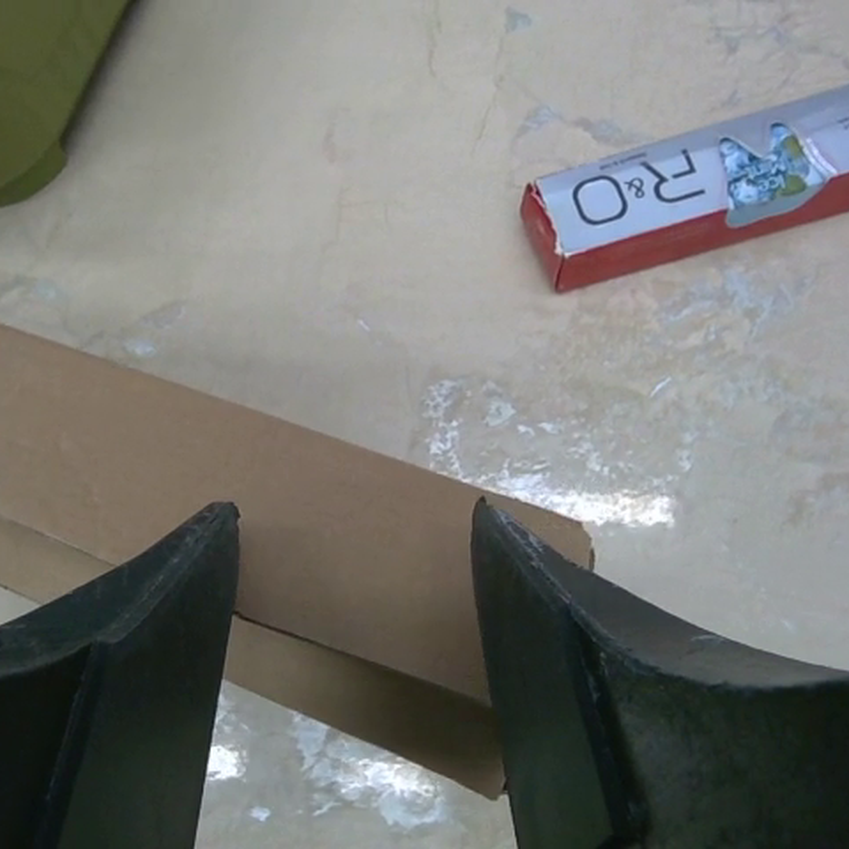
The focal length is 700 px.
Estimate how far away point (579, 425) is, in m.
0.360
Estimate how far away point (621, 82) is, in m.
0.401
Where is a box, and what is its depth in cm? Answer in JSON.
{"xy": [826, 154], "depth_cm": 33.3}
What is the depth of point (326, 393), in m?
0.379
